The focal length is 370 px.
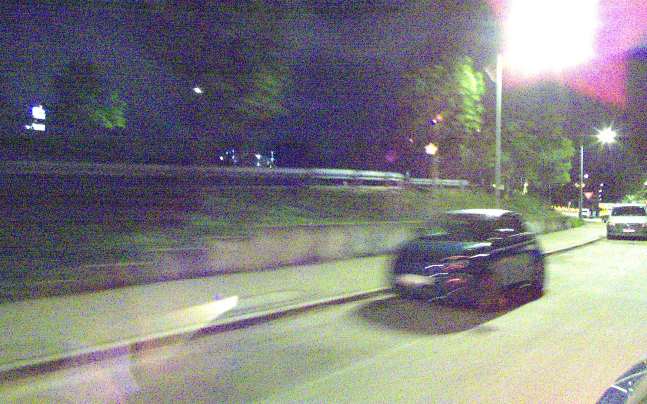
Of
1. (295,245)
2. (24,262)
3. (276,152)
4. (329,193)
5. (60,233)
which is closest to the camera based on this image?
(24,262)

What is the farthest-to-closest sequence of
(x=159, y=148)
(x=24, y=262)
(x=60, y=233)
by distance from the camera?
(x=159, y=148) > (x=60, y=233) > (x=24, y=262)

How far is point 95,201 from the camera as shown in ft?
26.6

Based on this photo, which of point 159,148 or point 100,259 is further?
point 159,148

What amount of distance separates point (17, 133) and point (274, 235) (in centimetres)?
1554

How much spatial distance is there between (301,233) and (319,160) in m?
70.4

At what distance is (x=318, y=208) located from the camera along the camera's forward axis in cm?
1039

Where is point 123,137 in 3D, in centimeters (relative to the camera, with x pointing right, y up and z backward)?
(-969, 299, -1791)

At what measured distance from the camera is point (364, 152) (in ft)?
226

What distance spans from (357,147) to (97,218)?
65908 millimetres

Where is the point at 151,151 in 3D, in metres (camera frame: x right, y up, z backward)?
(-8.46, 2.38, -18.19)

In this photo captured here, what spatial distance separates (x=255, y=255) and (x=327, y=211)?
3.00 m

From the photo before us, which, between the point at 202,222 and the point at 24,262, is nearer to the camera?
the point at 24,262

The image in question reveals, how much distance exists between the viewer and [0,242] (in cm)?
632

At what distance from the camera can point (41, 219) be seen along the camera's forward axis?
717cm

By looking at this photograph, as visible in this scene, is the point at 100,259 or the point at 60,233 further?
the point at 60,233

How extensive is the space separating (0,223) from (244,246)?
430 centimetres

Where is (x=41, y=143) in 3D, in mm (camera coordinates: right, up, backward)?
(-11132, 2227, -14644)

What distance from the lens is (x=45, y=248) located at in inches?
245

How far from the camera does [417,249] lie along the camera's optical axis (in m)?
5.74

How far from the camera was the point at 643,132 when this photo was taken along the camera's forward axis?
58061mm

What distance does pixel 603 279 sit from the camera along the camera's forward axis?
781cm

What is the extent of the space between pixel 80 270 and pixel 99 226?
161cm
